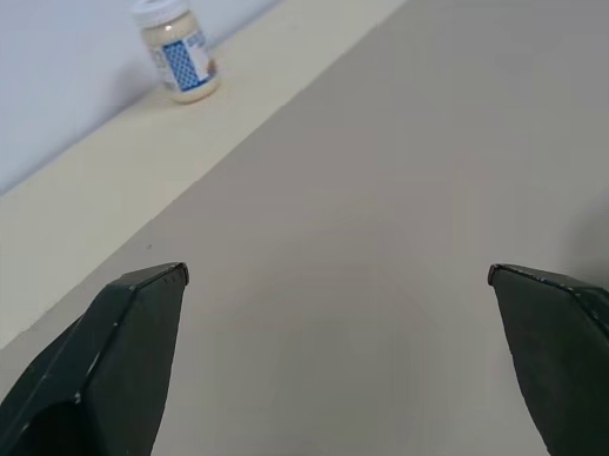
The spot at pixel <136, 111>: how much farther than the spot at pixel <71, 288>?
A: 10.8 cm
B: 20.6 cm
B: 20.6 cm
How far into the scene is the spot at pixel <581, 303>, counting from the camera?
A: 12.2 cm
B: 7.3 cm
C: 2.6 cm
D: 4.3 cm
B: 7.3 cm
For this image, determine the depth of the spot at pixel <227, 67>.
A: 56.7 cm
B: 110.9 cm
A: 56.7 cm
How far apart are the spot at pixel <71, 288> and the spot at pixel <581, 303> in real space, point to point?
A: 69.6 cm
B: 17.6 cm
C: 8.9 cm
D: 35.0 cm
D: 35.0 cm
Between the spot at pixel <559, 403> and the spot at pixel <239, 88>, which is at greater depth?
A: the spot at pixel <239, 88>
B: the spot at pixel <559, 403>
A: the spot at pixel <239, 88>
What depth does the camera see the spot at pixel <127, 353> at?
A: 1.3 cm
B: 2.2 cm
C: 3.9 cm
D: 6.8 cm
D: 6.8 cm
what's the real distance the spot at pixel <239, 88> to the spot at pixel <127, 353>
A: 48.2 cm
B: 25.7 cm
A: 48.2 cm
